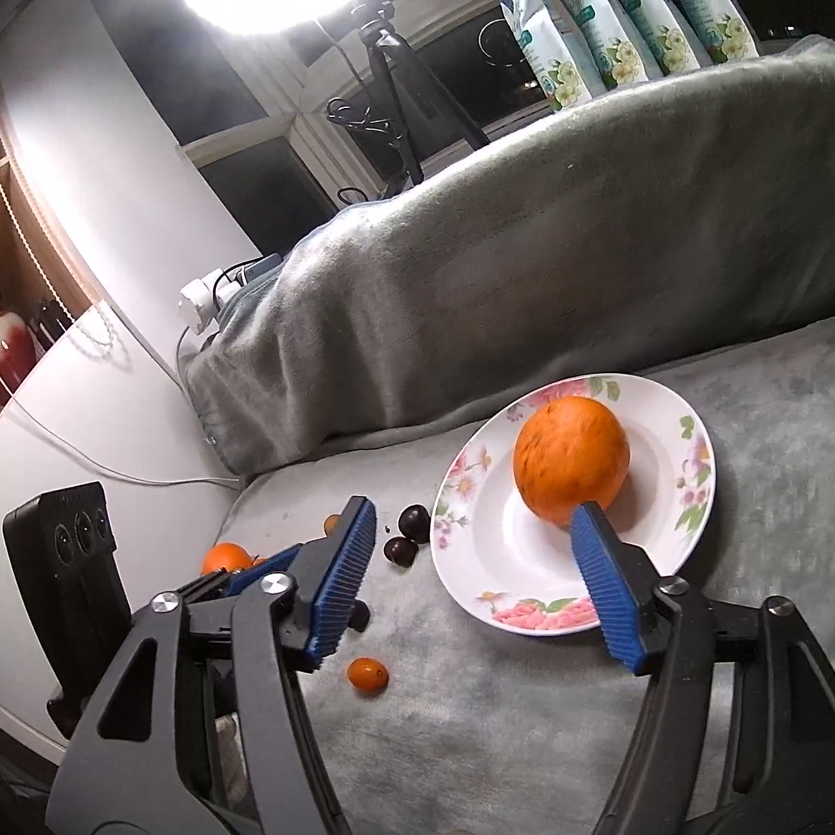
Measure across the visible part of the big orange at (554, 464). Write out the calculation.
True size ~ 6.4 cm
Edge pixels: (515, 481), (625, 435)
Size in the image = sqrt((625 - 515)**2 + (481 - 435)**2) = 119 px
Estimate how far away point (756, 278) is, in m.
0.210
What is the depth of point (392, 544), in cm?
28.0
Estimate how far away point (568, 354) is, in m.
0.307
